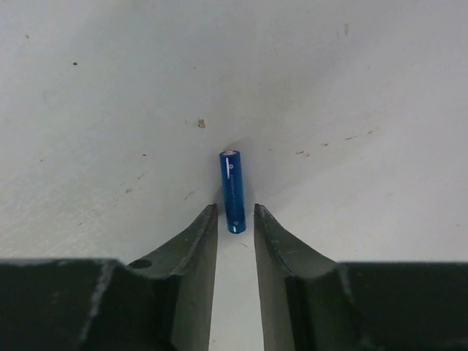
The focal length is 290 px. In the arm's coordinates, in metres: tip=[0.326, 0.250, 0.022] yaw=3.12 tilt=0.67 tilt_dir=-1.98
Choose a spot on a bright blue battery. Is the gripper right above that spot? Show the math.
Bright blue battery: at (229, 159)
Where the gripper would land: (234, 209)
Offset right in the picture ~ -0.003 m
Offset up in the picture ~ 0.028 m
Picture right, in the arm's axes = (cos(yaw), sin(yaw)) = (cos(3.12), sin(3.12)) = (-1.000, 0.022)
Picture up, in the arm's axes = (-sin(yaw), cos(yaw)) = (-0.022, -1.000)
Move = offset right * picture right + offset up * picture up = -0.003 * (-1.000, 0.022) + 0.028 * (-0.022, -1.000) = (0.002, -0.028) m
Goal = tip + move = (0.326, 0.250) + (0.002, -0.028) = (0.328, 0.222) m
Length of the move = sqrt(0.002**2 + (-0.028)**2) = 0.028 m
Lined up (within 0.02 m)? 0.028 >= 0.02, so no
